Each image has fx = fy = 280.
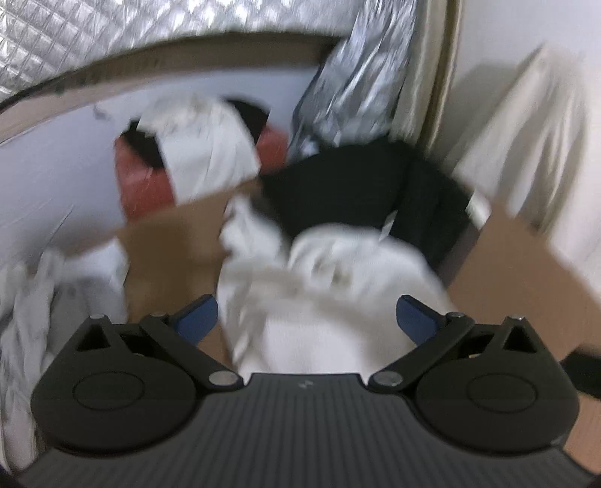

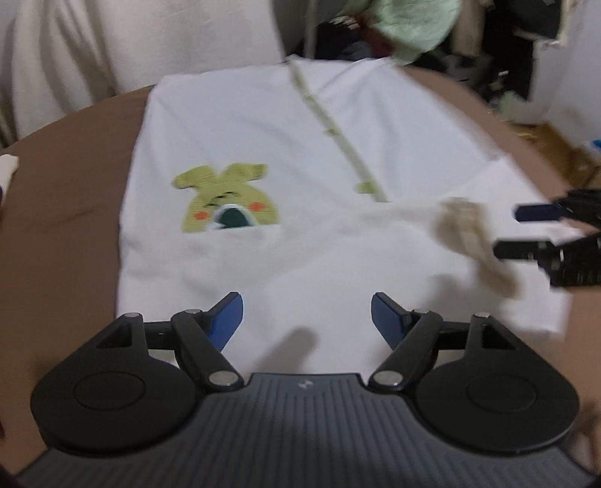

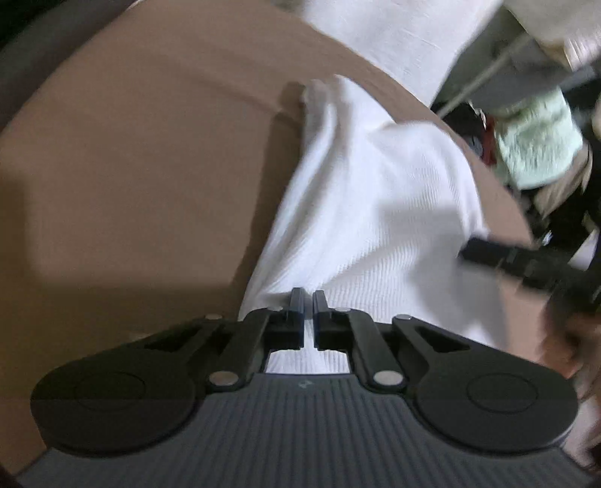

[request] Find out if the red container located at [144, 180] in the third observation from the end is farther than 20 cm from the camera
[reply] Yep.
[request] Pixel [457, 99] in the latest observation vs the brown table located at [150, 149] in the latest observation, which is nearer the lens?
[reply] The brown table located at [150, 149] in the latest observation.
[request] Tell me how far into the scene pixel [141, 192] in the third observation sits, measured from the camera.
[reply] 14.7 cm.
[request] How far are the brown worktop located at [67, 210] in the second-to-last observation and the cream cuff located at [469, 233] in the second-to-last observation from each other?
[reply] 50.3 cm.
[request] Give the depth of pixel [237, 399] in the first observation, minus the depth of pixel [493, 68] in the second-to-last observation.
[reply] -95.5 cm.
